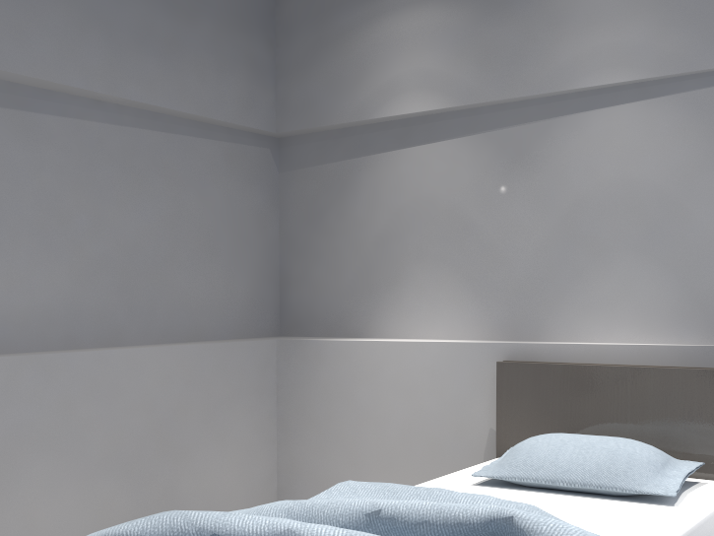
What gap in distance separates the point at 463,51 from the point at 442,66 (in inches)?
4.9

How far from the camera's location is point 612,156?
371 centimetres

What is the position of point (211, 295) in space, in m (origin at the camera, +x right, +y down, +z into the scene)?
(-0.73, 0.14, 4.43)

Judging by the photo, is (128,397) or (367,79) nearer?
(128,397)

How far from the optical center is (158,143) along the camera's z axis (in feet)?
13.7

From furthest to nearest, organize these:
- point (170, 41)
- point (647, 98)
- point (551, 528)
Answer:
point (170, 41) → point (647, 98) → point (551, 528)

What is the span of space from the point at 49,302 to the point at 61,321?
0.10 metres

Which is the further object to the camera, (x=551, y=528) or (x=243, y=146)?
(x=243, y=146)

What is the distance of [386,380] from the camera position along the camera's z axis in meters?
4.14

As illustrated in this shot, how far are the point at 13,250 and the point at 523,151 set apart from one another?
2231mm

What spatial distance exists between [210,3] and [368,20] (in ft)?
2.60

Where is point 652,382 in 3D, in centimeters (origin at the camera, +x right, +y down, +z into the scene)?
(115, 45, 337)

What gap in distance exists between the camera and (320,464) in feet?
14.2

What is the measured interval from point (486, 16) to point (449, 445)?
1979 millimetres

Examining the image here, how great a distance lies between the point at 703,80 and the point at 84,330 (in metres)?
2.80

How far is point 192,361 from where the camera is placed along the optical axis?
4.05 meters

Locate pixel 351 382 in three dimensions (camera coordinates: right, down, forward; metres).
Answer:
(-0.03, 0.55, 4.24)

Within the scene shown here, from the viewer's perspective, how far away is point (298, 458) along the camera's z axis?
4.38m

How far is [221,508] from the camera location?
4156 mm

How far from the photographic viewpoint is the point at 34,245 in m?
3.64

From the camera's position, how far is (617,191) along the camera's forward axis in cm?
369

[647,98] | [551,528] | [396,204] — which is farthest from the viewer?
[396,204]

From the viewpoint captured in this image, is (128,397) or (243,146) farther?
(243,146)
